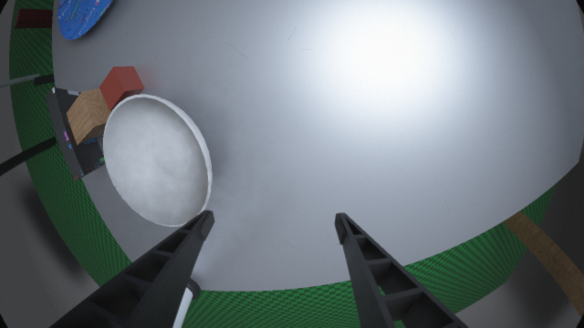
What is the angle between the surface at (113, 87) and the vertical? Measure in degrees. 90
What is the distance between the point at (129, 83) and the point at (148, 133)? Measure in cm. 7
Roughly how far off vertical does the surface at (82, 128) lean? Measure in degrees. 89
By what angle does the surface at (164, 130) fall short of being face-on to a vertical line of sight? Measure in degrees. 3
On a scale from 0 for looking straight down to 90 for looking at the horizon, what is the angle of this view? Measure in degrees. 22
